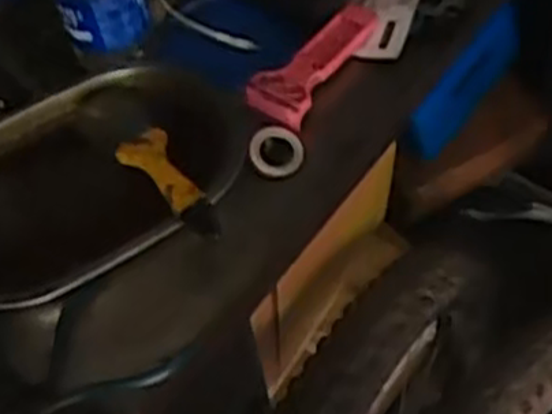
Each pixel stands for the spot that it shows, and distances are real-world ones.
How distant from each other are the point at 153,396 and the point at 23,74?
29.8 cm

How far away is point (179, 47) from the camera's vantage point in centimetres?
74.1

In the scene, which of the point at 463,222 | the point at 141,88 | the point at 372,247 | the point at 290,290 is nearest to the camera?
the point at 141,88

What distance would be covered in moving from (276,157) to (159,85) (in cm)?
9.6

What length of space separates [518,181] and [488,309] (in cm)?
28.9

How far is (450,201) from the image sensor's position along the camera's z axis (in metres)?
1.111

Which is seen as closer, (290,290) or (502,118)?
(290,290)

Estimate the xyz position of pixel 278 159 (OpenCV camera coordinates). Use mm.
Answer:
(2, -33, 638)

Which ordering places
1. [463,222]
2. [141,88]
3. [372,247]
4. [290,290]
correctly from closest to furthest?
[141,88] → [290,290] → [372,247] → [463,222]

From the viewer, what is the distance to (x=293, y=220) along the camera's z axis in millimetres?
634

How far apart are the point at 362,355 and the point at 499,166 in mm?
421

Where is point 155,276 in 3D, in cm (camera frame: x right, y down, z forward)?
(-7.7, 4.4, 59.6)

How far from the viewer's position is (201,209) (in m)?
0.587

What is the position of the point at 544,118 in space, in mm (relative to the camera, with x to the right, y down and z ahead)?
(309, -102, 1053)

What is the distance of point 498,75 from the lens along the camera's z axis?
1014 millimetres

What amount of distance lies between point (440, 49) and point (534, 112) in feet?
1.167

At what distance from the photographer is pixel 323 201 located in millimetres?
642

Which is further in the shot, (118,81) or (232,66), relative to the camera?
(232,66)

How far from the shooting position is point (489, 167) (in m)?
1.077

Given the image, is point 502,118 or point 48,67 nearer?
point 48,67

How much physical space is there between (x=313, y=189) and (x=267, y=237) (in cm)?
5.0

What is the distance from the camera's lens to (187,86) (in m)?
0.645

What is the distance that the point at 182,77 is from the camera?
2.126ft
